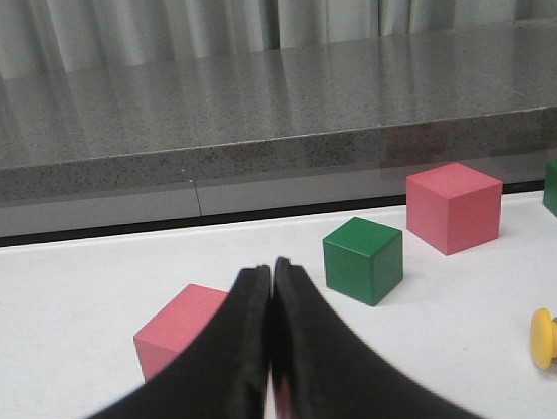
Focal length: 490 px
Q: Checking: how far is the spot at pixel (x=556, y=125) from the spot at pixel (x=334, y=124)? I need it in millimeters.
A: approximately 221 mm
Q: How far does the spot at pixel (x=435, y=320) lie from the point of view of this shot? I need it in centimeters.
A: approximately 38.4 cm
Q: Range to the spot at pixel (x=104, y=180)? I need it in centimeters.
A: approximately 52.8 cm
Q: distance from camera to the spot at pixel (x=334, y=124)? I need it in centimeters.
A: approximately 53.0 cm
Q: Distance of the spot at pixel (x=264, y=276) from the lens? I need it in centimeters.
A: approximately 10.7 cm
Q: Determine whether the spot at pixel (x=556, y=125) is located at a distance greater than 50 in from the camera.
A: no
